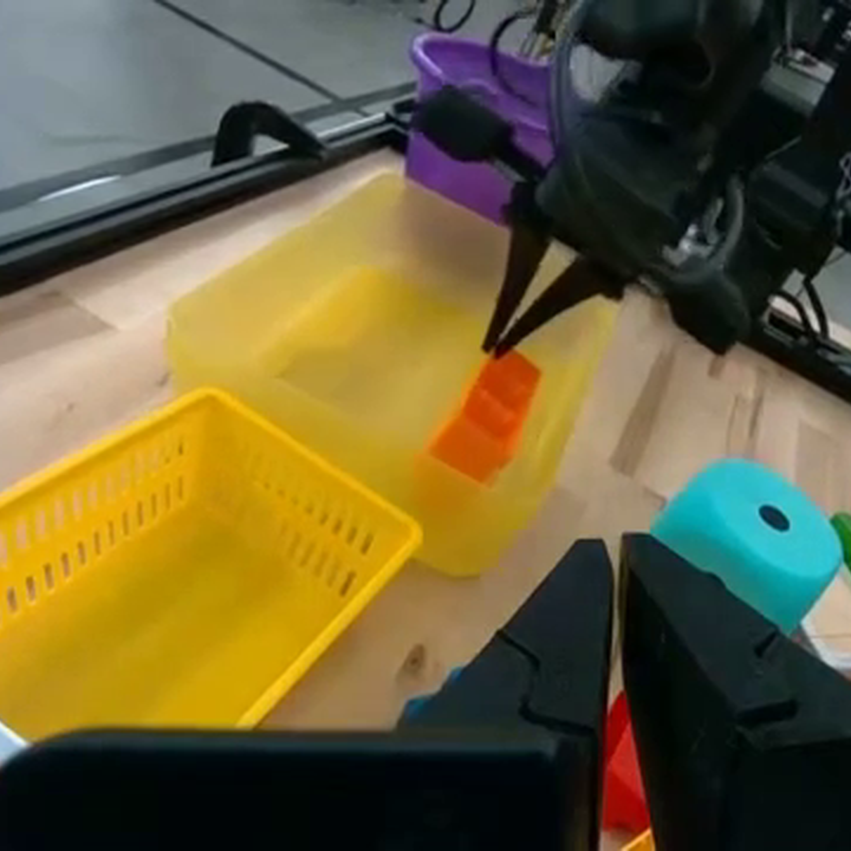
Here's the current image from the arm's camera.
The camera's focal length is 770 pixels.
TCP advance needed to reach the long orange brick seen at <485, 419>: 0.27 m
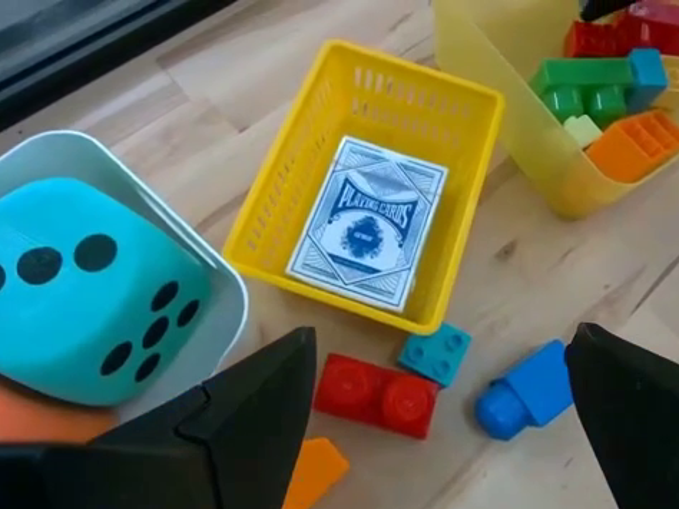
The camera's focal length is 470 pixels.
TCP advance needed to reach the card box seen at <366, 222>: 0.15 m
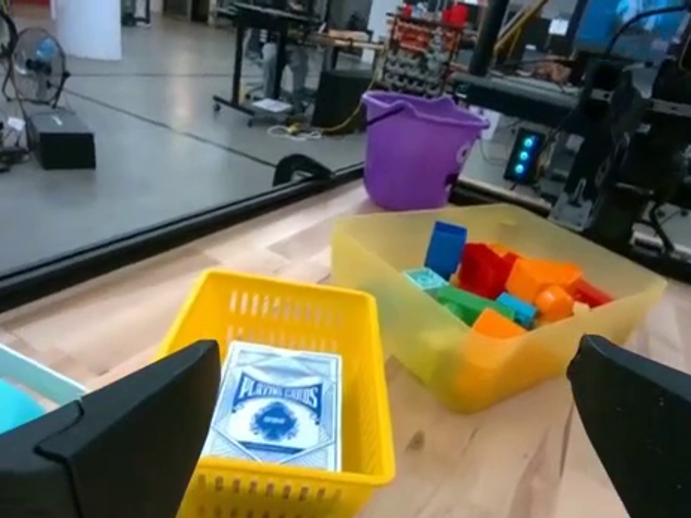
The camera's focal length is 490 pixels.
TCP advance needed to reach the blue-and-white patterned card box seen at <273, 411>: 0.10 m
